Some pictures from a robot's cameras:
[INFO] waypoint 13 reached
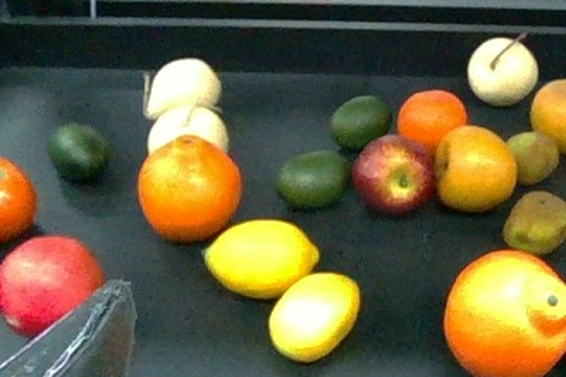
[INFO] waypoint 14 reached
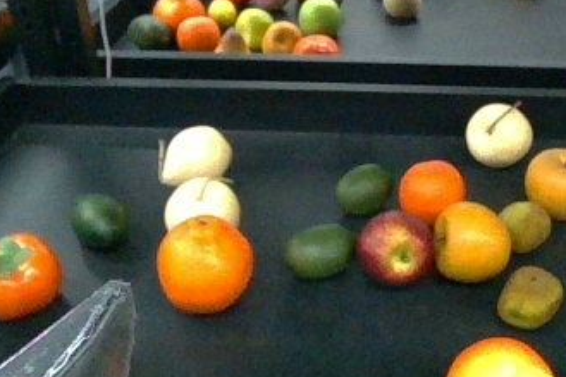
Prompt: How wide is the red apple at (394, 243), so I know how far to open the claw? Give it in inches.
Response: About 3.2 inches.

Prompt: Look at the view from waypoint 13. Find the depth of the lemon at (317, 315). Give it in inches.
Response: It's about 21.1 inches away.

